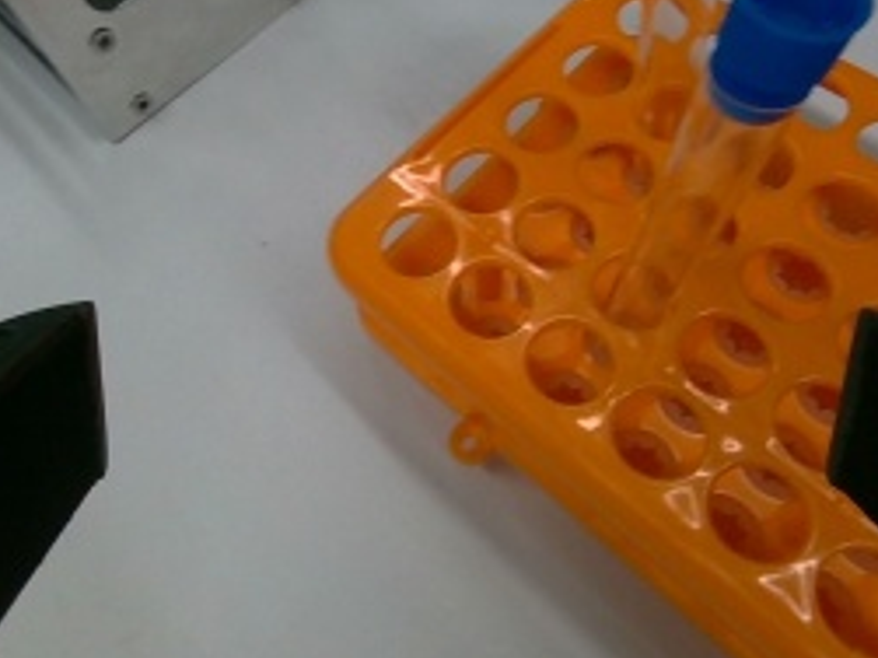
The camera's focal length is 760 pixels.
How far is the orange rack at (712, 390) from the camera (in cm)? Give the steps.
Physical size ≈ 12.8 cm
Edge pixels: (627, 561), (870, 76)
Apparent size = √((870 - 627)² + (561 - 76)²) = 542 px
Depth = focal length · physical size / apparent size = 760 · 12.8 / 542 = 17.9 cm
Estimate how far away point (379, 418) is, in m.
0.21
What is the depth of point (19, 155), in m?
0.28
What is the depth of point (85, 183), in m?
0.27
